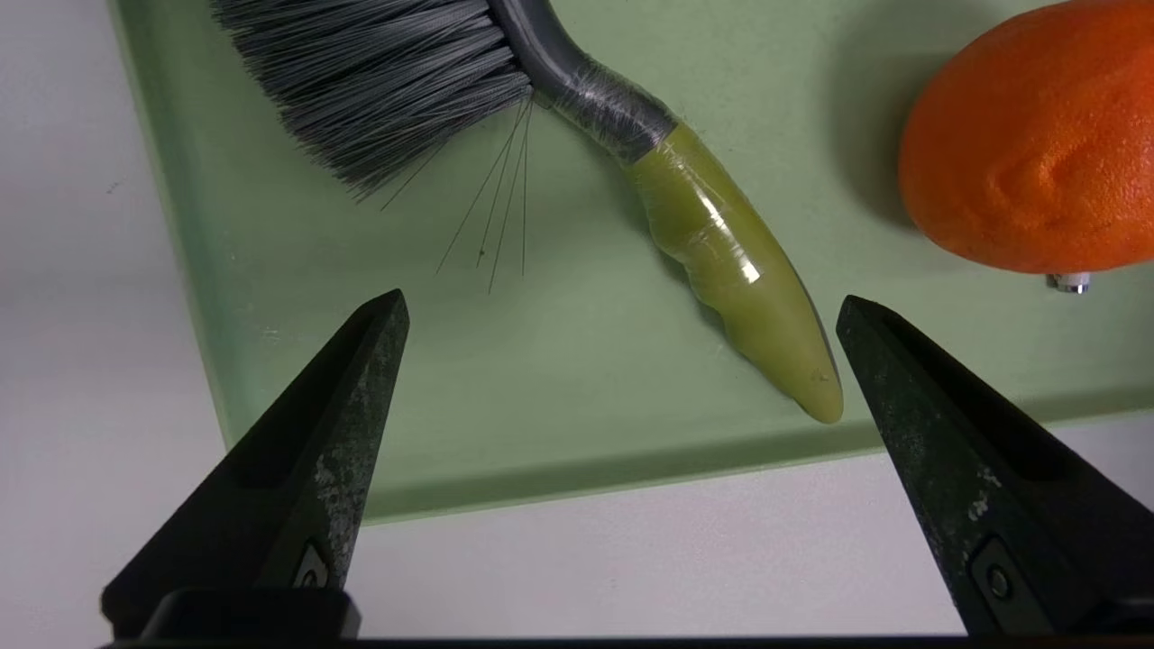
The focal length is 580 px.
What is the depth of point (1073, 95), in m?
0.135
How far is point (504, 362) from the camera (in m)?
0.202
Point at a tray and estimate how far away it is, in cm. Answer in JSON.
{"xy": [579, 390], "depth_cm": 20.7}
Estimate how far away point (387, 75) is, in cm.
14.6
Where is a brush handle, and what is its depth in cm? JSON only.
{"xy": [707, 226], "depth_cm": 16.9}
